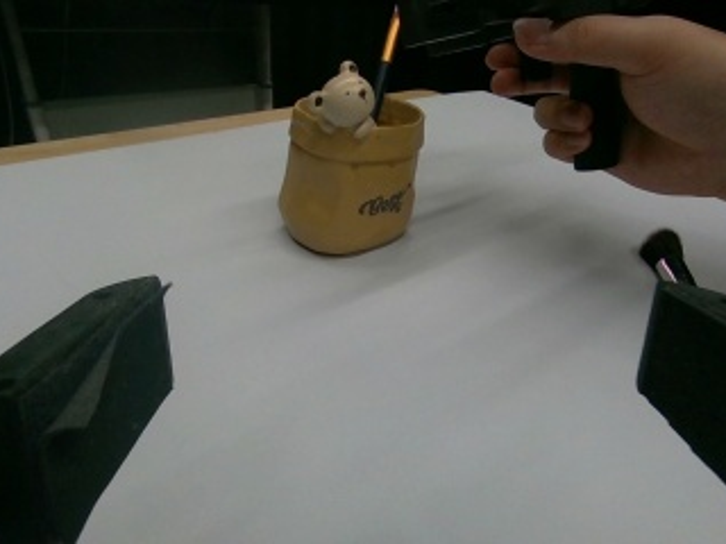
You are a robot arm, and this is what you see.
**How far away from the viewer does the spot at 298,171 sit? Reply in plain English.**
About 28.2 centimetres.

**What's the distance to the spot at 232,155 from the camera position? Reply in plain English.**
The spot at 232,155 sits about 42.0 centimetres away.

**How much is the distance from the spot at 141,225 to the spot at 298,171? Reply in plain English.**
11.0 centimetres or so.

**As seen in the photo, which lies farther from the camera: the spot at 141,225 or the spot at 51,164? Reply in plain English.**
I think the spot at 51,164.

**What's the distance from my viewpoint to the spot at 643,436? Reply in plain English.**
It's about 20.4 centimetres away.

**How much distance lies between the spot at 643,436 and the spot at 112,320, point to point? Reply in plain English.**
Estimated: 21.1 centimetres.

